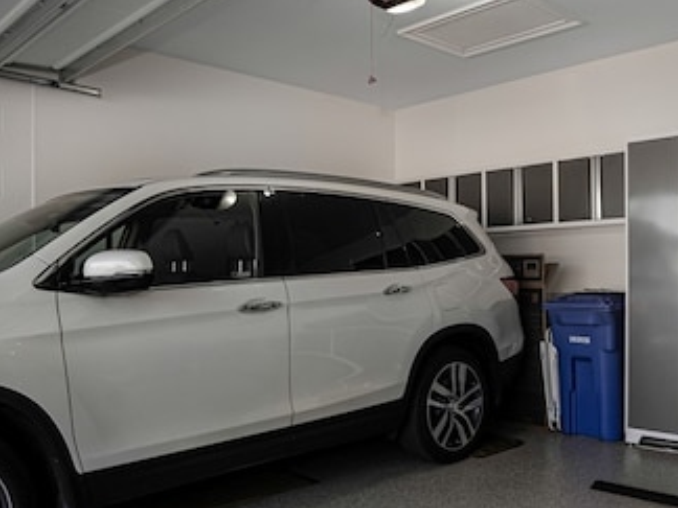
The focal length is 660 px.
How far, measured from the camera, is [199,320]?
2907mm

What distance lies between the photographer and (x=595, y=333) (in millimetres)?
4423

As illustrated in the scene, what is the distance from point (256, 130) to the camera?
5915 mm

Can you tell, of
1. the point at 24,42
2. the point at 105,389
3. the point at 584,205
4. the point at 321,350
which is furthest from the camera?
the point at 584,205

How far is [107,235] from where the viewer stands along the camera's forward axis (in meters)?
2.86

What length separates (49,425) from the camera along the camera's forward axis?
8.39ft

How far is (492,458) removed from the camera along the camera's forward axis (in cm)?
404

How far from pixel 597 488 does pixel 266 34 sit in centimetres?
374

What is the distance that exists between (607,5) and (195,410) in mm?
3525

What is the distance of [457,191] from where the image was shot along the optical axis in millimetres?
6199

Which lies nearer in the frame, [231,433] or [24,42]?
[231,433]

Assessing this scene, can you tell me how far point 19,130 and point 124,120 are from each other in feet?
2.31

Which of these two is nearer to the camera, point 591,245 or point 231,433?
point 231,433

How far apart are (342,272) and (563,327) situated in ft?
6.73

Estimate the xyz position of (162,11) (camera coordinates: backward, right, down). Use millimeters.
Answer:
(-3897, -942, -1321)

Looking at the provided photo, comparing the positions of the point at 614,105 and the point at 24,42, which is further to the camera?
the point at 614,105

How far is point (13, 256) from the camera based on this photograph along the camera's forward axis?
9.08 ft

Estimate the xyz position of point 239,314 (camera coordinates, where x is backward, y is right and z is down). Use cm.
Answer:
(-302, -43, 28)

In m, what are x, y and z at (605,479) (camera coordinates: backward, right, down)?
(-3.52, 1.52, 1.29)

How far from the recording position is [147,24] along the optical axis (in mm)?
4049

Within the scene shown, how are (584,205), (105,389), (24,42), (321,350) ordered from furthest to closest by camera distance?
(584,205)
(24,42)
(321,350)
(105,389)

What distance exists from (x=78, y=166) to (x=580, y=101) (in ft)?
12.8

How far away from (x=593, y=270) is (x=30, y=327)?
418 cm
